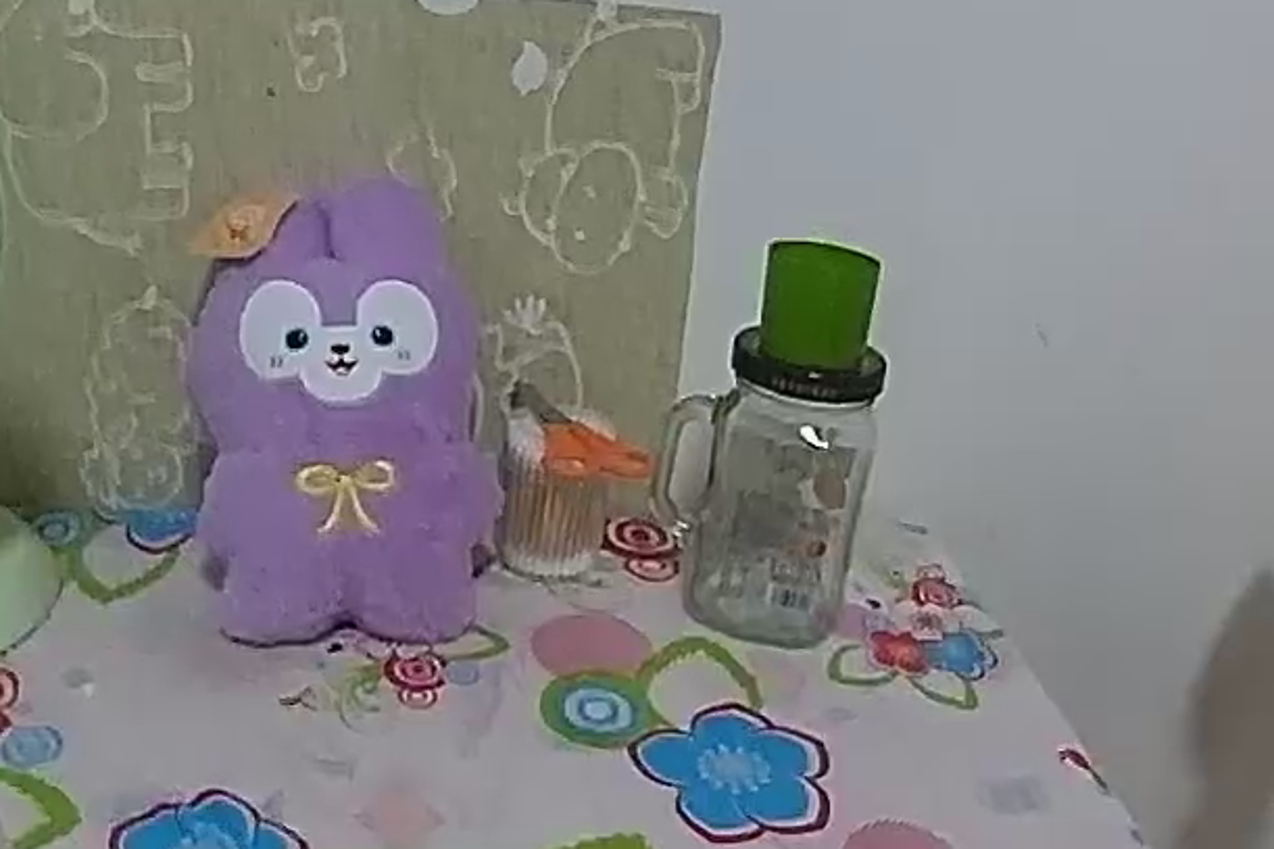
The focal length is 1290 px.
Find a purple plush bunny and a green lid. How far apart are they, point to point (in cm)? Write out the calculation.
Purple plush bunny: pixel (338, 441), depth ≈ 56.6 cm
Green lid: pixel (820, 303), depth ≈ 53.8 cm
Difference across the image ≈ 22.0 cm
Depth difference = 56.6 - 53.8 = 2.8 cm
Straight-line distance = sqrt(difference across the image^2 + depth difference^2) = sqrt(22.0^2 + 2.8^2) = 22.2 cm
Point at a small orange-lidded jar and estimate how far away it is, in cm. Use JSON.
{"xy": [568, 493], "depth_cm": 62.9}
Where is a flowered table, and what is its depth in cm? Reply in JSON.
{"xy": [609, 816], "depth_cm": 49.6}
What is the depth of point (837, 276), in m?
0.532
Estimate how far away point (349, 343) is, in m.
0.576
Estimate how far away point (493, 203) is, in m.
0.640
